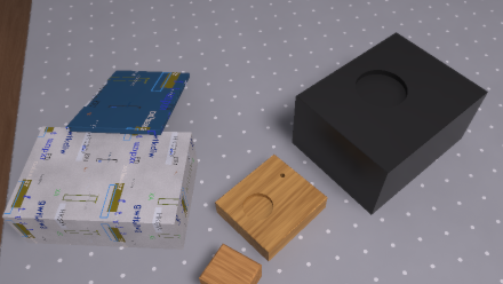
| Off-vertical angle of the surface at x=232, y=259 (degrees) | 90 degrees |
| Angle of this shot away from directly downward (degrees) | 38 degrees |
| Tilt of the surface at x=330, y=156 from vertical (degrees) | 0 degrees |
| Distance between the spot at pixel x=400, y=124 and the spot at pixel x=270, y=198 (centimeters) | 12 centimetres |
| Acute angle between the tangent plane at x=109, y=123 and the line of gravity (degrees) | 70 degrees |
